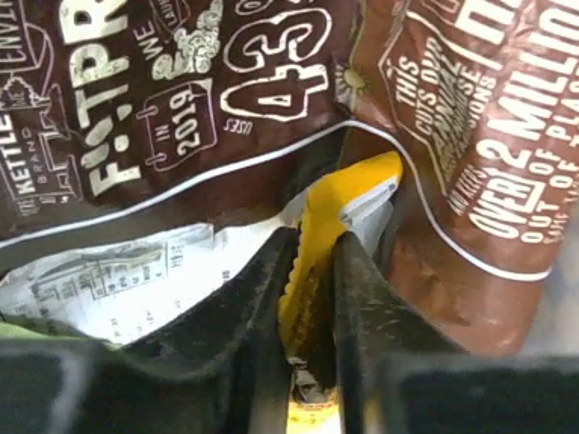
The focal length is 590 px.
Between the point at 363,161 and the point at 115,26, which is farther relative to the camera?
the point at 363,161

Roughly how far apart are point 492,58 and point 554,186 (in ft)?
0.10

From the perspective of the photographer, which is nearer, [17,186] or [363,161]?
[17,186]

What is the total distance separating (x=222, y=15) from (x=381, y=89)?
0.04 metres

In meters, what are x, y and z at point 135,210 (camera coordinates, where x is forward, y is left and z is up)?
(0.132, 0.033, 0.002)

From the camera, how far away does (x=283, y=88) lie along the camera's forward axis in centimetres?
13.5

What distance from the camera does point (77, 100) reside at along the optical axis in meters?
0.10

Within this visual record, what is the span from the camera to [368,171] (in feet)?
0.46

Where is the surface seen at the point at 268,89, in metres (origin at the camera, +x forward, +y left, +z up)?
(0.133, 0.005, 0.029)

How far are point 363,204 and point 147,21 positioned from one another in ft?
0.21

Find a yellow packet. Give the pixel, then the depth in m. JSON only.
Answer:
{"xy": [357, 192], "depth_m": 0.134}

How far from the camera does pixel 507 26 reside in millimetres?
103

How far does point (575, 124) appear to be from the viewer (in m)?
0.11

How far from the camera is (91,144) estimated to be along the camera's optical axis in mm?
113

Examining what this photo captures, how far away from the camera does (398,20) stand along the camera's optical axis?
118 mm

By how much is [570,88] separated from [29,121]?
9.8 centimetres

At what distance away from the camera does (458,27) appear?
0.11 m
